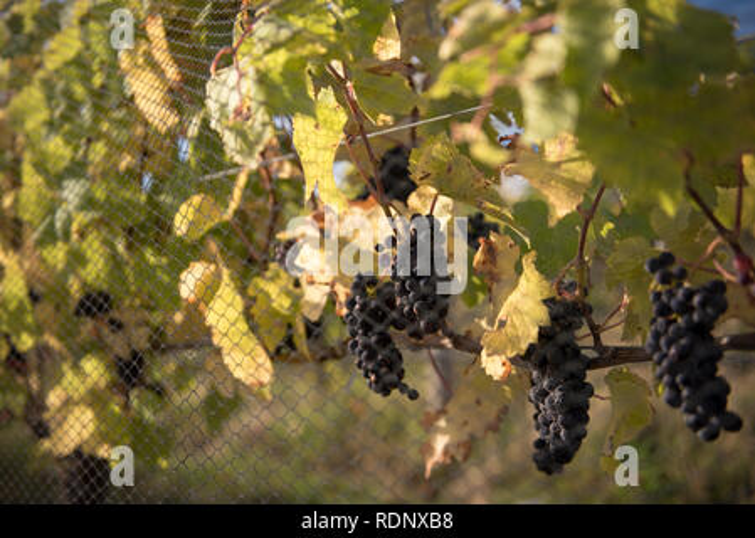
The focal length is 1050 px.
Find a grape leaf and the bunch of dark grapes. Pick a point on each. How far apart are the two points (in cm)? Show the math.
Grape leaf: at (517, 320), depth ≈ 83.6 cm
Bunch of dark grapes: at (690, 347), depth ≈ 72.8 cm
Offset in the image plane ≈ 10.7 cm
Depth offset = 83.6 − 72.8 = 10.8 cm
Total distance = √(offset in the image plane² + depth offset²) = √(10.7² + 10.8²) = 15.2 cm
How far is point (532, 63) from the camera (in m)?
0.647
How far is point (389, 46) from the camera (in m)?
0.937
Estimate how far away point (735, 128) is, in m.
0.676
